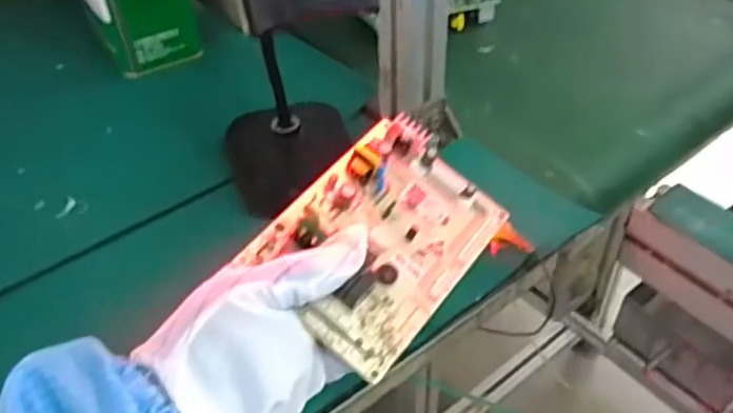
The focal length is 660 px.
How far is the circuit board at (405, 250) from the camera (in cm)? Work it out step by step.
Edges: (461, 175), (310, 335)
Physical size ~ 12.5 cm
Apparent size = sqrt((461 - 310)**2 + (335 - 175)**2) = 220 px
Depth = focal length * physical size / apparent size = 660 * 12.5 / 220 = 37.5 cm
